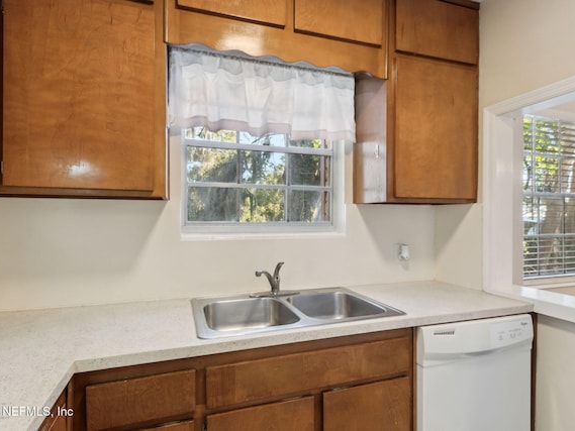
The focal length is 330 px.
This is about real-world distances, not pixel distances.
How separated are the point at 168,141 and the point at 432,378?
164 cm

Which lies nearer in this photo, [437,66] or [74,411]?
[74,411]

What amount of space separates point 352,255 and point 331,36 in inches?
47.1

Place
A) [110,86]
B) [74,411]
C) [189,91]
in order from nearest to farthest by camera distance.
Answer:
[74,411]
[110,86]
[189,91]

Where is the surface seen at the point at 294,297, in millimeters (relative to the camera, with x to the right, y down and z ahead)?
(37, 430, 1757)

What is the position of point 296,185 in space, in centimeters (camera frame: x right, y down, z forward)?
(5, -19, 204)

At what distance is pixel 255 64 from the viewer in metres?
1.75

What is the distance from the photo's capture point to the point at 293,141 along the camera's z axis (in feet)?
6.68

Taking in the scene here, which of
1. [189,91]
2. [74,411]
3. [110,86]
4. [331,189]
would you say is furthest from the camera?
[331,189]

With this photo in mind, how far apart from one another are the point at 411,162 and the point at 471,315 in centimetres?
80

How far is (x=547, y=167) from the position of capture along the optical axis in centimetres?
283

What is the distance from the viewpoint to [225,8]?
147 centimetres

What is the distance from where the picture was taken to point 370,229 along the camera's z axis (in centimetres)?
207

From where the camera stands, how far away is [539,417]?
163 cm

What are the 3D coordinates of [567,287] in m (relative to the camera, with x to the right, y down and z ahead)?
(2.25, 0.58, 2.70)

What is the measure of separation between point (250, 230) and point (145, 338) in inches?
34.3

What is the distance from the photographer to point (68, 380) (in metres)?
0.91

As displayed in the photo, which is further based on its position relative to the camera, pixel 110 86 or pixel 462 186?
pixel 462 186

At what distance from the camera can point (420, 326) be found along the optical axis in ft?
4.71

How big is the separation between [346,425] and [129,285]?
1154mm

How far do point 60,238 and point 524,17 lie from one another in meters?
2.51

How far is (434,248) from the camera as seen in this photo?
2.22m
